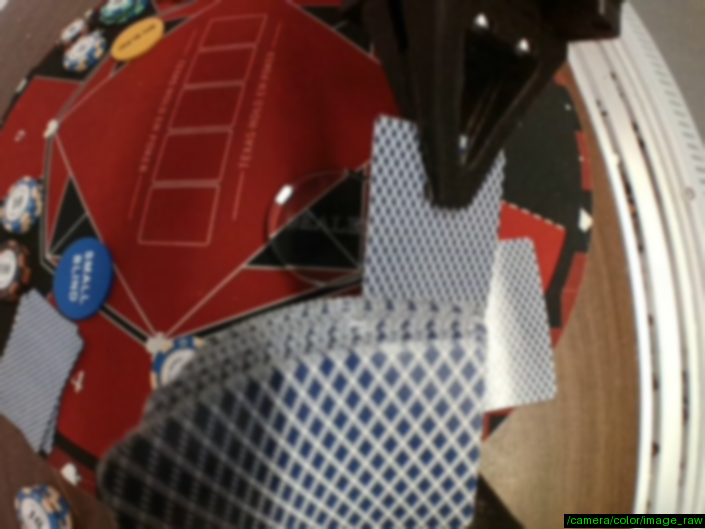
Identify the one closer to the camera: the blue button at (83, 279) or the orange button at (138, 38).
The blue button.
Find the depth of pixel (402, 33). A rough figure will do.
Approximately 107 millimeters.
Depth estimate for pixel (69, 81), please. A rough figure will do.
Approximately 213 millimeters.
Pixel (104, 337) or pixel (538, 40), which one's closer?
Pixel (538, 40).
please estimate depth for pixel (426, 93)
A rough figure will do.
Approximately 104 millimeters.
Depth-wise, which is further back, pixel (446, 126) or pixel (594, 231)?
Pixel (594, 231).
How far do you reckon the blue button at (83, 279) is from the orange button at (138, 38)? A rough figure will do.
Approximately 198 millimeters.
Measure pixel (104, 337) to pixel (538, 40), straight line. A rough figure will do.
Approximately 243 millimeters.
